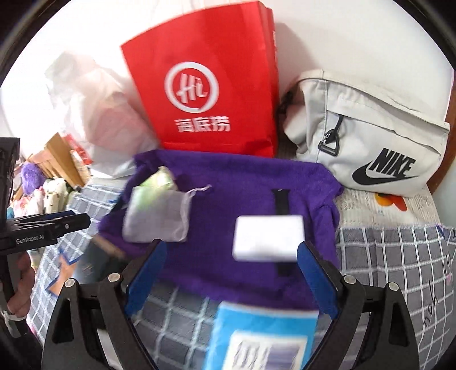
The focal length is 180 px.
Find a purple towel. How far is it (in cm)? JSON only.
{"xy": [242, 182], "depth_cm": 28.7}
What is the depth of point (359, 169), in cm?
21.4
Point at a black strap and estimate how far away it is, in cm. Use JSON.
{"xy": [281, 199], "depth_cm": 25.8}
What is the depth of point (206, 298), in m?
0.18
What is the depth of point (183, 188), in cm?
29.8
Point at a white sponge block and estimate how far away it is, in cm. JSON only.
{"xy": [268, 238], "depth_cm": 19.0}
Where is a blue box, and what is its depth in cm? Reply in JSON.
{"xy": [265, 336], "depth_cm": 10.6}
